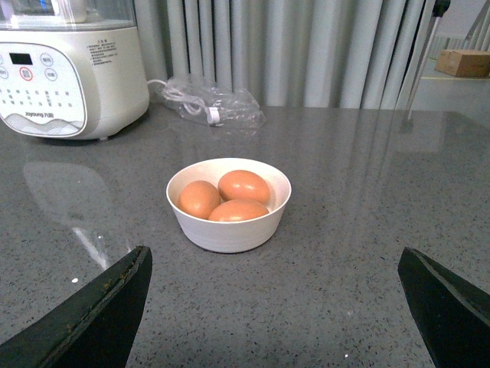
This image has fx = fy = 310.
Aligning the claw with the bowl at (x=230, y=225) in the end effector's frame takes 2.0 centimetres left and 8.1 centimetres down.
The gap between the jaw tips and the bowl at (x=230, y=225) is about 14.8 centimetres.
